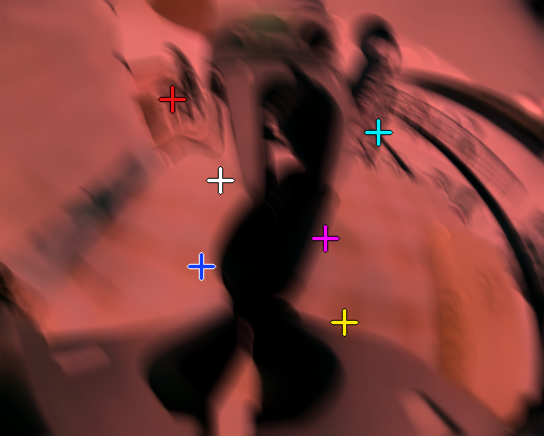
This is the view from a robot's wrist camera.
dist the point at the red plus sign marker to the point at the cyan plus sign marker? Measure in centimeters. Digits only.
371.0
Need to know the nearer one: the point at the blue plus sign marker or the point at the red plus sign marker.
point at the blue plus sign marker
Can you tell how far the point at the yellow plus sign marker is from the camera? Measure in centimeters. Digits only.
11.1
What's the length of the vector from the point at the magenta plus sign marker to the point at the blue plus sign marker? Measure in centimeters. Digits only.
13.0
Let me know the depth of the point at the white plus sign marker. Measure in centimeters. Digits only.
22.2
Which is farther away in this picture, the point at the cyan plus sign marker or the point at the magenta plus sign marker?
point at the cyan plus sign marker
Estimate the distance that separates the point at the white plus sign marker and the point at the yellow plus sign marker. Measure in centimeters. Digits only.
22.4
